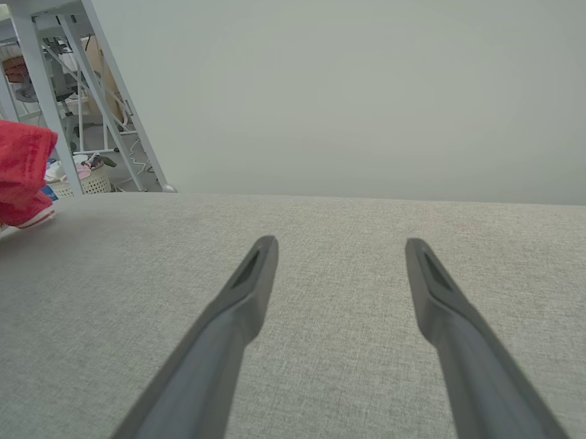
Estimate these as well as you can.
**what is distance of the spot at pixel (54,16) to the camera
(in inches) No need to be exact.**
48 inches

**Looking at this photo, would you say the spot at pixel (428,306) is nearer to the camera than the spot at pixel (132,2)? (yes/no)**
yes

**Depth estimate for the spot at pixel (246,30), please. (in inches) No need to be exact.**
21 inches

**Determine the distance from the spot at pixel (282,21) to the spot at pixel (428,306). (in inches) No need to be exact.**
22 inches

